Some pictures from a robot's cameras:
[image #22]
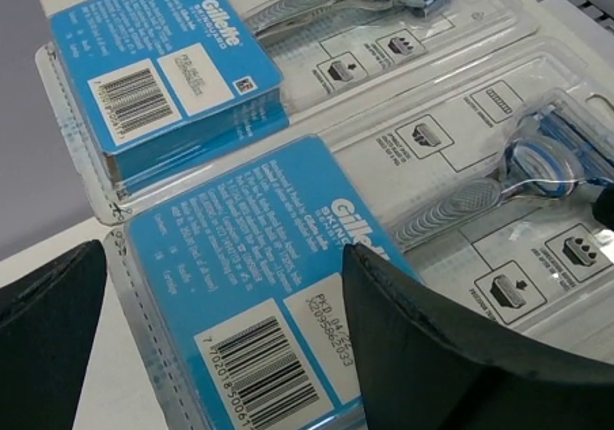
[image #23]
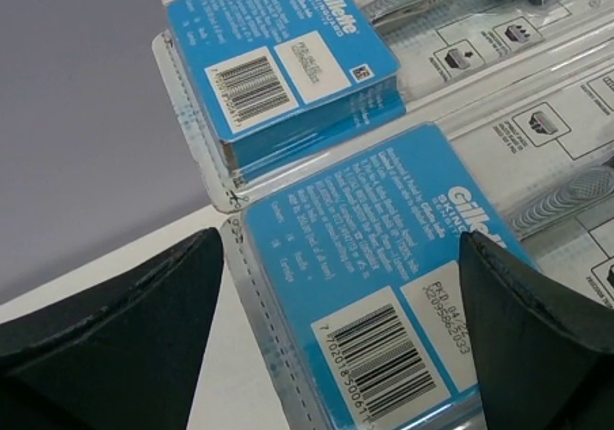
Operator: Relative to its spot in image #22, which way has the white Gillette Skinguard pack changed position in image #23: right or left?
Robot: right
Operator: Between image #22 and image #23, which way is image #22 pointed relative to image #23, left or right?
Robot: right
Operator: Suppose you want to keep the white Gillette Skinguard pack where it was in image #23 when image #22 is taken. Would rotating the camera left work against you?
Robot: no
